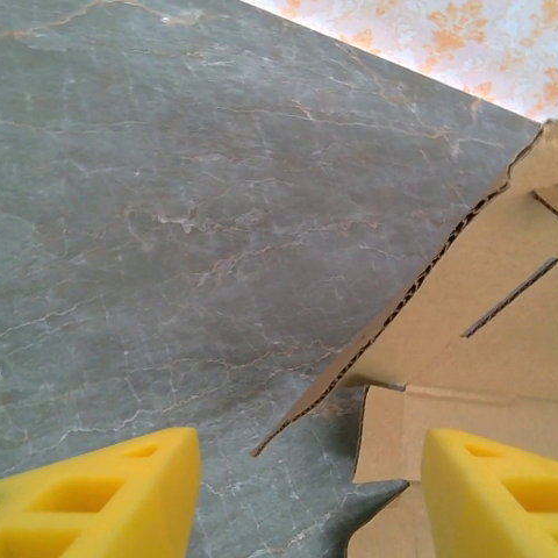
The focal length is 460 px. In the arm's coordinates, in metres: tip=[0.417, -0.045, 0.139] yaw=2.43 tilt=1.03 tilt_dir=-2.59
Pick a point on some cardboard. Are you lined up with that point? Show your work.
Cardboard: pixel (534, 337)
Spot straight below the gripper: (182, 491)
Gap right in the picture ≈ 0.131 m
Gap up in the picture ≈ 0.060 m
Picture right, in the arm's axes = (cos(yaw), sin(yaw)) = (cos(2.43), sin(2.43)) = (-0.757, 0.653)
Picture up, in the arm's axes = (-sin(yaw), cos(yaw)) = (-0.653, -0.757)
Move = gap right × picture right + gap up × picture up = 0.131 × (-0.757, 0.653) + 0.060 × (-0.653, -0.757) = (-0.138, 0.040) m
Target = tip + move = (0.417, -0.045) + (-0.138, 0.040) = (0.279, -0.005) m
Length of the move = √((-0.138)² + 0.040²) = 0.144 m
Lined up (within 0.02 m)? 0.144 ≥ 0.02, so no
